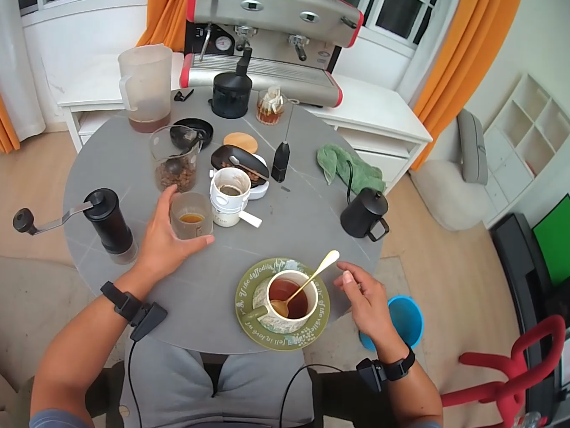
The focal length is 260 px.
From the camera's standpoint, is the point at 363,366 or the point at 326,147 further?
the point at 326,147

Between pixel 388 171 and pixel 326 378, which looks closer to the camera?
pixel 326 378

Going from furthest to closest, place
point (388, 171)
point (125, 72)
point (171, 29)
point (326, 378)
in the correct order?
point (388, 171) > point (171, 29) > point (326, 378) > point (125, 72)

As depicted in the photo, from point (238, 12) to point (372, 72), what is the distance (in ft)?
3.477

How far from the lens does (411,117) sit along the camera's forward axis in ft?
4.230

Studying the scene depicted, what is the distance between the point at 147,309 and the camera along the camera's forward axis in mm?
330

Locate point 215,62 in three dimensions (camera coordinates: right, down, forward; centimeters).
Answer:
(-22.9, -54.2, 79.7)

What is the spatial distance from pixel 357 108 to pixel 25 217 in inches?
50.31

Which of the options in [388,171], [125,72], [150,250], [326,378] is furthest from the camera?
[388,171]

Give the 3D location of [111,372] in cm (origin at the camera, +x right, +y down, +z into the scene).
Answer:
(-40.6, 40.3, 45.0)

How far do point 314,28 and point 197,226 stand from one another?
0.803 m

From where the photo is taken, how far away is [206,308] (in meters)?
0.399

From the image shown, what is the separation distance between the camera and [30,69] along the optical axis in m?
0.748

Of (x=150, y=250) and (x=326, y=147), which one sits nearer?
(x=150, y=250)

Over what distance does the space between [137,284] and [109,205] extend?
0.119m

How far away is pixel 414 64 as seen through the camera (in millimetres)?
1306

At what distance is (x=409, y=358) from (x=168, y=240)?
43.7 centimetres

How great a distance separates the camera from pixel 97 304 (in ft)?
0.892

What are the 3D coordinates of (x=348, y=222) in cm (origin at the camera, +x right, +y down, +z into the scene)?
(14.0, 1.9, 56.3)

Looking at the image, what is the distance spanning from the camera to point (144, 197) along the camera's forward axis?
1.539ft

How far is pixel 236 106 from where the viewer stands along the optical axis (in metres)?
0.689

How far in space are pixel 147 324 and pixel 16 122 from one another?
1.651 m

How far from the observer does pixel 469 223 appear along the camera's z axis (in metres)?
1.702
